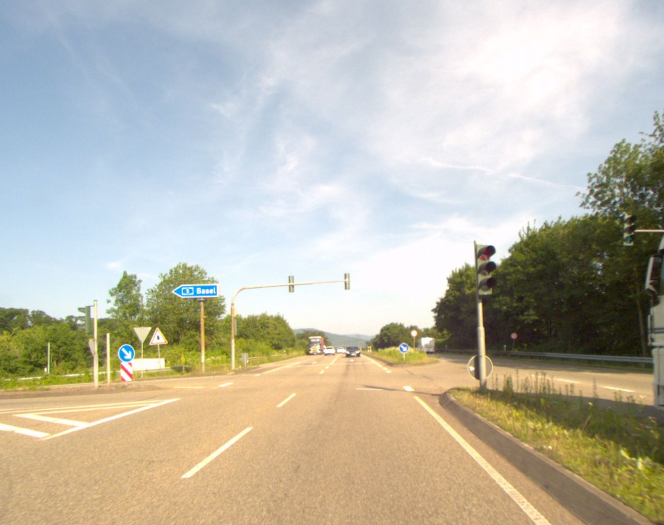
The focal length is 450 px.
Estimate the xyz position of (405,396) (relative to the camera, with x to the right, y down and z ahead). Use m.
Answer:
(2.21, 3.98, 12.76)

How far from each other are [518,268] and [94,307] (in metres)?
39.7

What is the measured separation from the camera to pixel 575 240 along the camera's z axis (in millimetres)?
36972

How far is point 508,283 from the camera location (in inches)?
1848

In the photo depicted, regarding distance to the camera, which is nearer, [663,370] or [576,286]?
[663,370]

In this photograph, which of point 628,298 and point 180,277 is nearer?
point 628,298

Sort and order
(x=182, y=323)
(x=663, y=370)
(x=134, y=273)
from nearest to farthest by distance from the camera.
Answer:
(x=663, y=370), (x=134, y=273), (x=182, y=323)

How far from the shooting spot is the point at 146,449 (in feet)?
24.2

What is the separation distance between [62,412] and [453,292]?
208 feet

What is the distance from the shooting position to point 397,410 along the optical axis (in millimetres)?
10092

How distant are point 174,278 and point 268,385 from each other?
3218 cm

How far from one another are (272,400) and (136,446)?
5.96m

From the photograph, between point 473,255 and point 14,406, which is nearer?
point 473,255

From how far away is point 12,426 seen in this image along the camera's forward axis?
10.7 meters

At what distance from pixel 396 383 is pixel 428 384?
4.77ft

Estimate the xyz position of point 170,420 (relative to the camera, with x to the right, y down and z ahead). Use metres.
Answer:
(-3.84, 3.76, 10.35)

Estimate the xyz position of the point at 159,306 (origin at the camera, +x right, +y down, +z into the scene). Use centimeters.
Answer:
(-1728, 465, 4600)

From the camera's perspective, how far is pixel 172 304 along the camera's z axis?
149 ft

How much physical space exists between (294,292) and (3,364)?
45.5 m

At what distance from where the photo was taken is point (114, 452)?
288 inches

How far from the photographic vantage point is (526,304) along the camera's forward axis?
1773 inches

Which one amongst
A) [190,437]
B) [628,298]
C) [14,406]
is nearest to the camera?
[190,437]

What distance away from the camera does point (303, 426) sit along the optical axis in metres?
8.75
